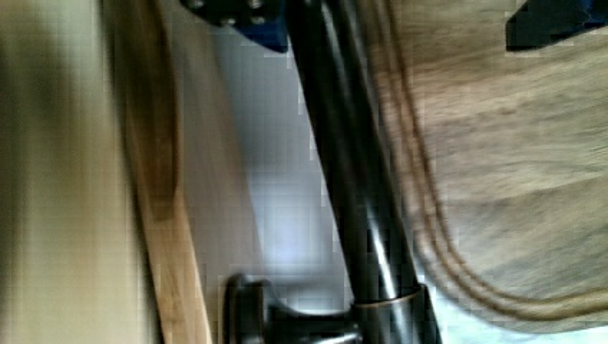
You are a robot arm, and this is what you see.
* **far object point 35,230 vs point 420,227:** point 420,227
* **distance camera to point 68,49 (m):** 0.10
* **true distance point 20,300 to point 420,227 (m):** 0.16
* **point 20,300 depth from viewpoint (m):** 0.10
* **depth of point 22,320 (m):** 0.10
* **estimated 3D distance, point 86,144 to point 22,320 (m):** 0.04
